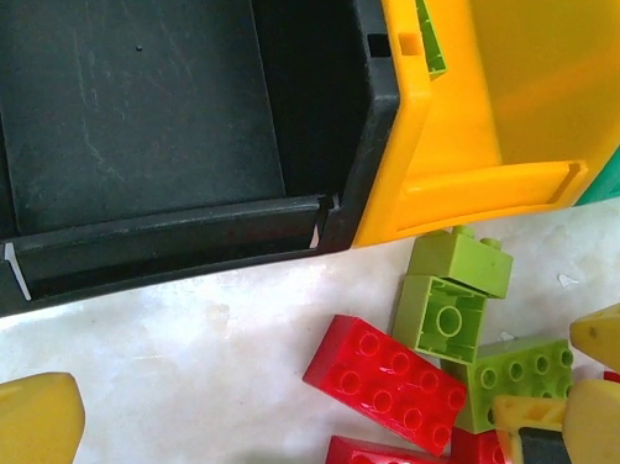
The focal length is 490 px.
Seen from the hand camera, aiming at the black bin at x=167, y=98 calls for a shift up.
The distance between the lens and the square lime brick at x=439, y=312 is 206 mm.
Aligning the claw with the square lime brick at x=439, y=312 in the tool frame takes 49 mm to the right and 52 mm down.
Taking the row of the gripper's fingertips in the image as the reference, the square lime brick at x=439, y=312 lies above it.
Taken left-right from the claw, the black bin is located 61 mm to the left.
